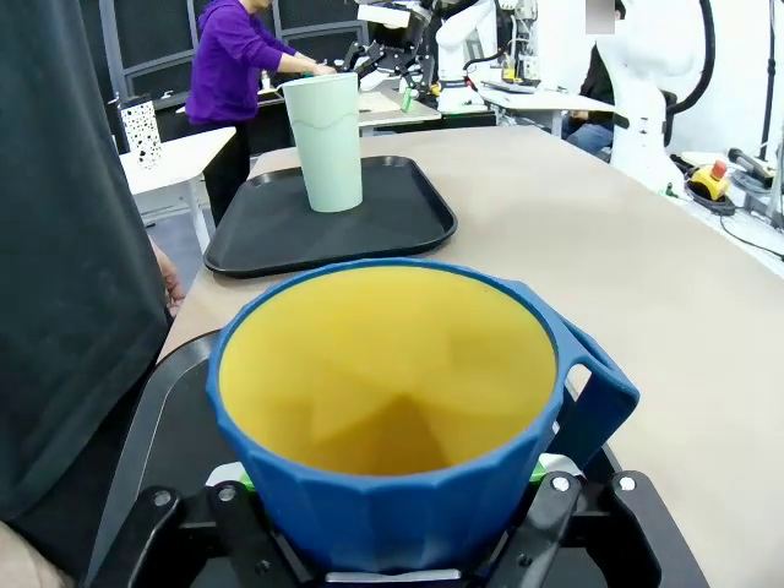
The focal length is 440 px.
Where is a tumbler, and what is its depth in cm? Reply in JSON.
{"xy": [325, 141], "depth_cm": 46.7}
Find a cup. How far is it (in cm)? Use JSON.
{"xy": [392, 428], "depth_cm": 14.8}
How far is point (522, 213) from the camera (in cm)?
47.9
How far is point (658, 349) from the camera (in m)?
0.27
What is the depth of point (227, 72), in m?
1.71
